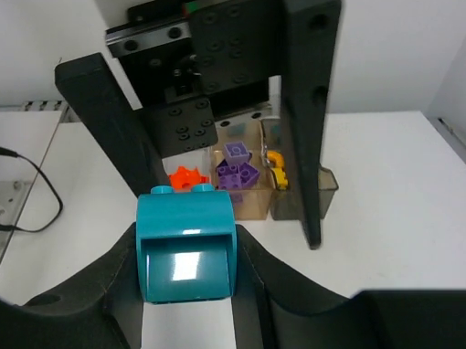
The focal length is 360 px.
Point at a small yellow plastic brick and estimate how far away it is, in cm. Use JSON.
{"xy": [277, 174], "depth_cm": 51.9}
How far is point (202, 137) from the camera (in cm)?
21.8
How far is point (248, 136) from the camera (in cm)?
59.2
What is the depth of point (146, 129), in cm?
20.1
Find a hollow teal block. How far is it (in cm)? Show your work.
Position in the image: (185, 229)
Edge pixels: (183, 193), (189, 300)
Size in the image = sqrt((189 - 183)^2 + (300 - 193)^2) = 107 px
Physical size ≈ 3.6 cm
Depth = focal length * physical size / size in the image = 360 * 3.6 / 107 = 12.1 cm
